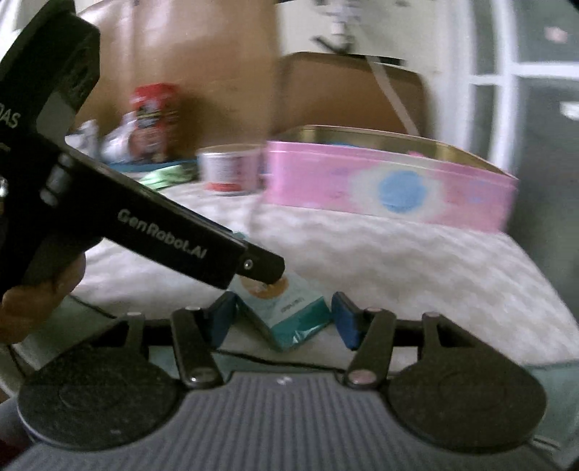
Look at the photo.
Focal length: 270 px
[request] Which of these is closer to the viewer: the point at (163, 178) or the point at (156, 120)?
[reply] The point at (163, 178).
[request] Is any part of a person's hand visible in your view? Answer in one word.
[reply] Yes
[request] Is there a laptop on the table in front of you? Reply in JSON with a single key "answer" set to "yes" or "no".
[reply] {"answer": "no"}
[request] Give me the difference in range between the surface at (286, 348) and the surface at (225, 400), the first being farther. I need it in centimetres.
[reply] 7.9 centimetres.
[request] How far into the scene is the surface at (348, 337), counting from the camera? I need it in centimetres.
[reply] 10.1 centimetres.
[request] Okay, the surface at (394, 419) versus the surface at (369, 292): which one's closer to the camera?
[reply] The surface at (394, 419).
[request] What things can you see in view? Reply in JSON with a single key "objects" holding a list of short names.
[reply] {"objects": ["black gripper", "hand", "small item between the gripper fingers", "pink box", "table with a patterned cover", "red package", "short round container", "brown chair backs"]}
